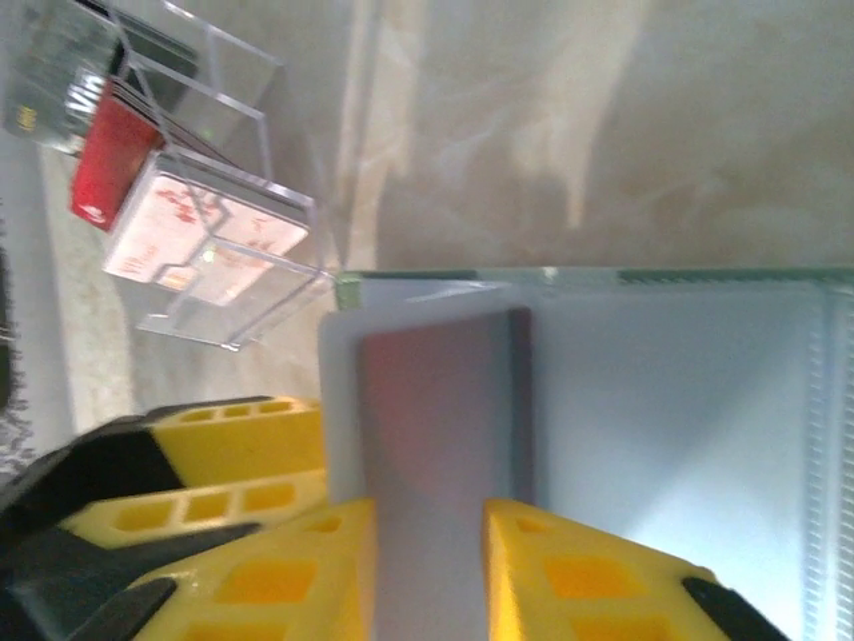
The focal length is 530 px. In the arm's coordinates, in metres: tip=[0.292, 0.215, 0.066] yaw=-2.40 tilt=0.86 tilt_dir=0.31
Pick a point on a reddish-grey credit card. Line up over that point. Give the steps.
Reddish-grey credit card: at (441, 428)
Where the gripper would land: (590, 447)
Gap right in the image: about -0.011 m
Gap up in the image: about 0.013 m
Image right, in the arm's axes = (cos(yaw), sin(yaw)) = (cos(-2.40), sin(-2.40)) = (-0.737, -0.675)
Image up, in the arm's axes = (-sin(yaw), cos(yaw)) = (0.675, -0.737)
Move = gap right * image right + gap up * image up = -0.011 * (-0.737, -0.675) + 0.013 * (0.675, -0.737) = (0.017, -0.002) m
New position = tip + move = (0.292, 0.215) + (0.017, -0.002) = (0.309, 0.213) m
Distance to move = sqrt(0.017^2 + (-0.002)^2) = 0.017 m
Lined up already (within 0.02 m)? 0.017 < 0.02, so yes
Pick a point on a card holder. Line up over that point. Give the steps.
Card holder: at (667, 401)
Where the gripper would land: (590, 447)
Gap right in the image: about 0.018 m
Gap up in the image: about 0.016 m
Image right, in the arm's axes = (cos(yaw), sin(yaw)) = (cos(-2.40), sin(-2.40)) = (-0.737, -0.675)
Image up, in the arm's axes = (-sin(yaw), cos(yaw)) = (0.675, -0.737)
Move = gap right * image right + gap up * image up = 0.018 * (-0.737, -0.675) + 0.016 * (0.675, -0.737) = (-0.002, -0.024) m
New position = tip + move = (0.292, 0.215) + (-0.002, -0.024) = (0.290, 0.191) m
Distance to move = sqrt((-0.002)^2 + (-0.024)^2) = 0.024 m
Lined up already (within 0.02 m)? 0.024 >= 0.02, so no
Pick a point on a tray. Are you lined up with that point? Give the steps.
Tray: at (200, 200)
Where the gripper would land: (590, 447)
Gap right in the image: about -0.124 m
Gap up in the image: about 0.067 m
Image right, in the arm's axes = (cos(yaw), sin(yaw)) = (cos(-2.40), sin(-2.40)) = (-0.737, -0.675)
Image up, in the arm's axes = (-sin(yaw), cos(yaw)) = (0.675, -0.737)
Move = gap right * image right + gap up * image up = -0.124 * (-0.737, -0.675) + 0.067 * (0.675, -0.737) = (0.137, 0.034) m
New position = tip + move = (0.292, 0.215) + (0.137, 0.034) = (0.429, 0.249) m
Distance to move = sqrt(0.137^2 + 0.034^2) = 0.141 m
Lined up (within 0.02 m)? 0.141 >= 0.02, so no
